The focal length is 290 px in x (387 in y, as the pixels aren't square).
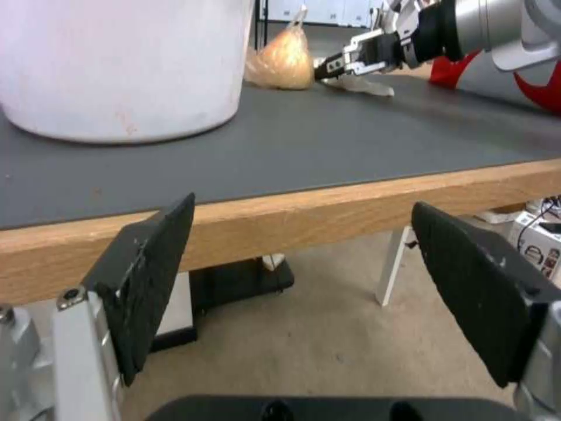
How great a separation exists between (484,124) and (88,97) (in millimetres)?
407

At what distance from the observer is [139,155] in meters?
0.195

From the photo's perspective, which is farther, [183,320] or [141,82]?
[183,320]

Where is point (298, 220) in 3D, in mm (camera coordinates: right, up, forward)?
(12, -4, 175)

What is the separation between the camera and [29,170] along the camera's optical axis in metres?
0.167

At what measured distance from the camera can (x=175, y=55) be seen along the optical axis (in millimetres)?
188

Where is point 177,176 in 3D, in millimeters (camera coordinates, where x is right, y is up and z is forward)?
(-64, 16, 178)

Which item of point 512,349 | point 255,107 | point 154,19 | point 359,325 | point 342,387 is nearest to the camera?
point 512,349

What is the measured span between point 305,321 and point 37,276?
109.8 cm

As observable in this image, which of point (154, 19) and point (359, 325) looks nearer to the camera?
point (154, 19)

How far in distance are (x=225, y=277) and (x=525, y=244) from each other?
4.801 feet

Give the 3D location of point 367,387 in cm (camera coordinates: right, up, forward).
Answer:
(29.9, -45.2, 95.9)

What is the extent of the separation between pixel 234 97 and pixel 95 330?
0.710ft

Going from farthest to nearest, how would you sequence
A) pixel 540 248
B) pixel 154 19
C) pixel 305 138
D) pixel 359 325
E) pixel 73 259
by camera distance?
pixel 540 248
pixel 359 325
pixel 305 138
pixel 154 19
pixel 73 259

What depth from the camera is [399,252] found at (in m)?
1.183

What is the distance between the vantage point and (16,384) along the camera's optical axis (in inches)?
2.72

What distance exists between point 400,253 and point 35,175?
122.3 cm

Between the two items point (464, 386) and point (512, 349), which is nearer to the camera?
point (512, 349)

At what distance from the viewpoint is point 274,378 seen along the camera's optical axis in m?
0.967

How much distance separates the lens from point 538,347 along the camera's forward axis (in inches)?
2.79

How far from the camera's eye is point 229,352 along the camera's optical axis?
3.370 ft

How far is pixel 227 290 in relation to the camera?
118.8 cm

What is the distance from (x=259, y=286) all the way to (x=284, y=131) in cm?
102.0
